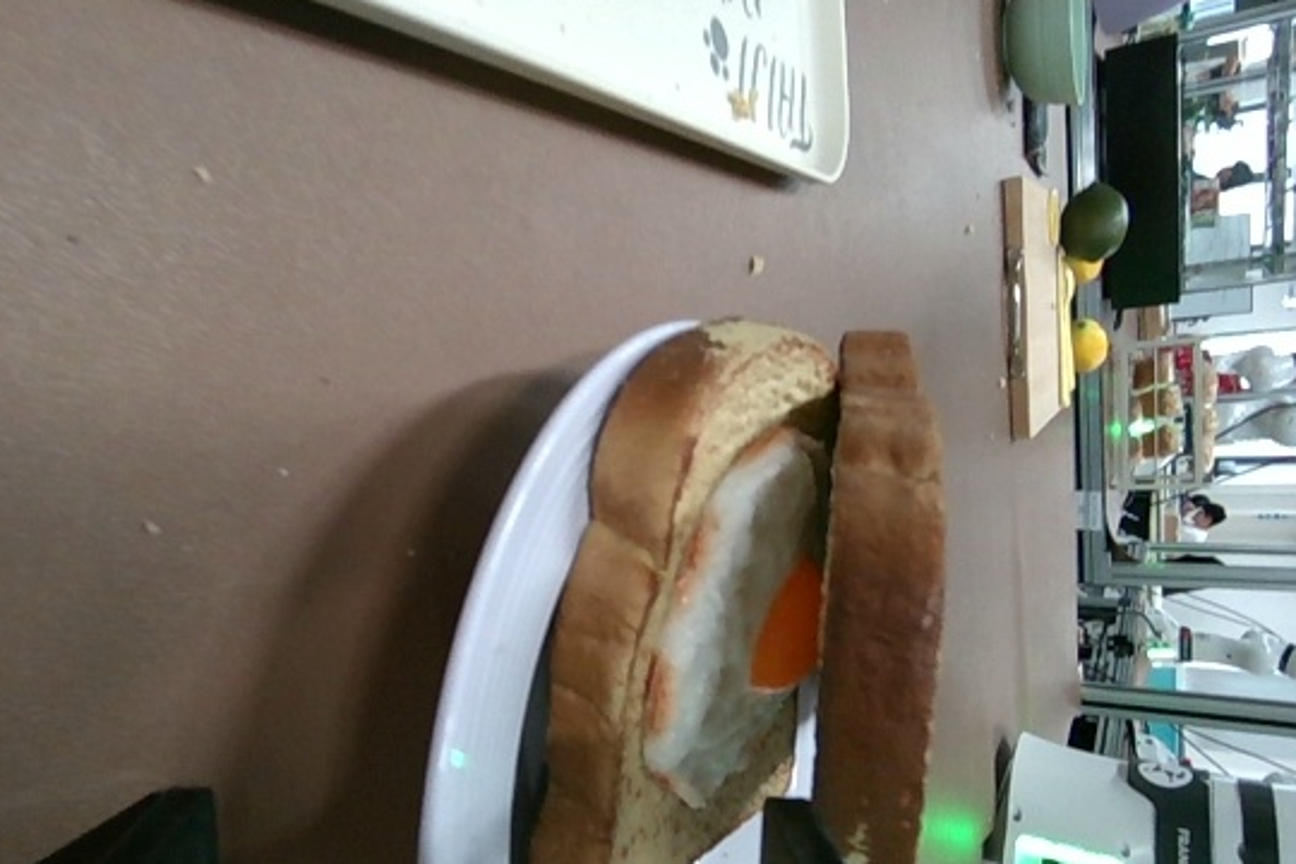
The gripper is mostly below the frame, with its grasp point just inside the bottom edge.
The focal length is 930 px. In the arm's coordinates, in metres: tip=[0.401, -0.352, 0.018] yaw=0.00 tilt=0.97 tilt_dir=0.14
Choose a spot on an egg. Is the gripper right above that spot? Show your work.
Egg: at (740, 627)
Spot straight below the gripper: (489, 847)
Offset right in the image ~ 0.060 m
Offset up in the image ~ 0.034 m
Image right, in the arm's axes = (cos(yaw), sin(yaw)) = (cos(0.00), sin(0.00)) = (1.000, 0.000)
Image up, in the arm's axes = (-sin(yaw), cos(yaw)) = (0.000, 1.000)
Move = offset right * image right + offset up * image up = 0.060 * (1.000, 0.000) + 0.034 * (0.000, 1.000) = (0.060, 0.034) m
Target = tip + move = (0.401, -0.352) + (0.060, 0.034) = (0.461, -0.318) m
Length of the move = sqrt(0.060**2 + 0.034**2) = 0.069 m
Lined up (within 0.02 m)? 0.069 >= 0.02, so no
